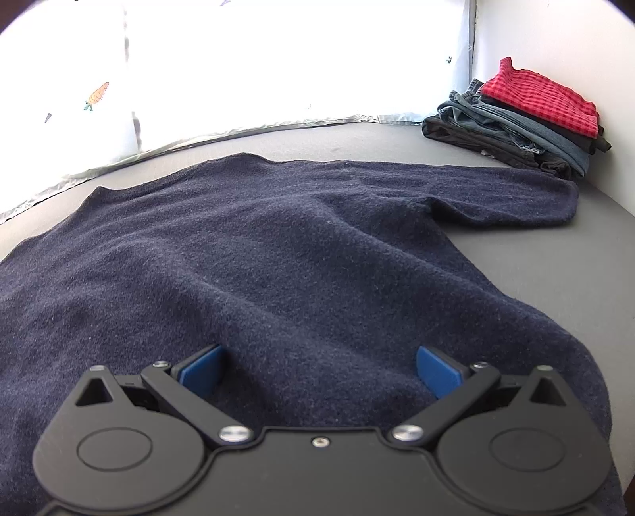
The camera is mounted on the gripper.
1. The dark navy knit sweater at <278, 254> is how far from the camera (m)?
The depth of the dark navy knit sweater at <278, 254> is 0.219 meters.
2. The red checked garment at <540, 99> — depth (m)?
Looking through the camera, the red checked garment at <540, 99> is about 0.396 meters away.
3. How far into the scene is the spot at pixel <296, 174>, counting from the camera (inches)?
The estimated depth of the spot at pixel <296, 174> from the camera is 13.4 inches.
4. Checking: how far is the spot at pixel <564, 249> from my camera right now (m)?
The spot at pixel <564, 249> has a depth from the camera of 0.256 meters.
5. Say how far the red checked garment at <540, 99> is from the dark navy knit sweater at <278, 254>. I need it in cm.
A straight line from the red checked garment at <540, 99> to the dark navy knit sweater at <278, 254> would be 60.3 centimeters long.
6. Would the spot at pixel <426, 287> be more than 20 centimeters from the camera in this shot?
No.
